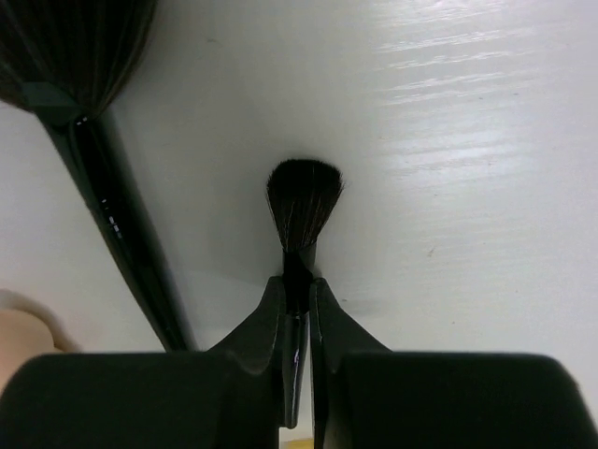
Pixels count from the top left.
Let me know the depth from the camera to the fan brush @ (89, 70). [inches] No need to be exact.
4 in
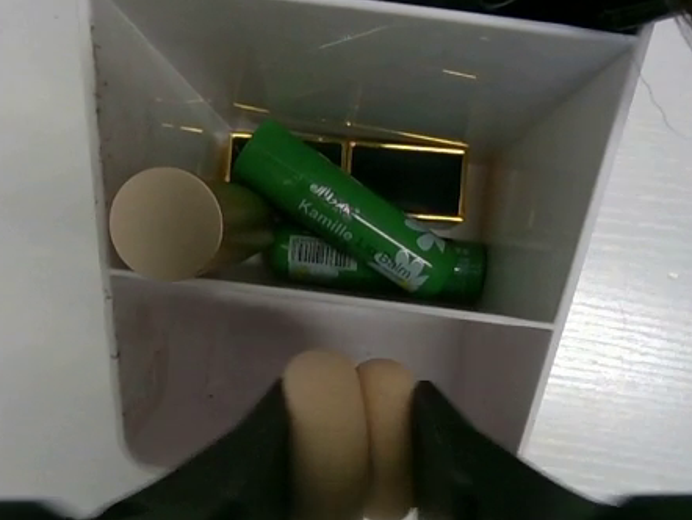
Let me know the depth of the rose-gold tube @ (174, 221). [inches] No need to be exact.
4 in
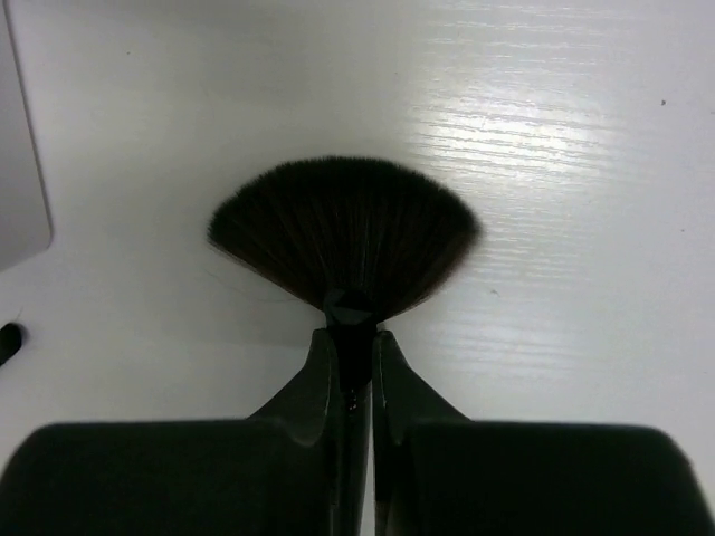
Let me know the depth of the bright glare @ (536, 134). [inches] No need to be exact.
5 in
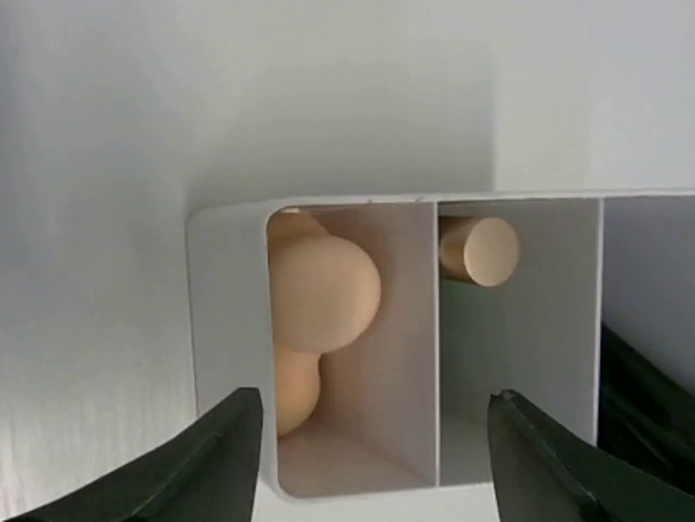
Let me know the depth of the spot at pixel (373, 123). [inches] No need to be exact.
12 in
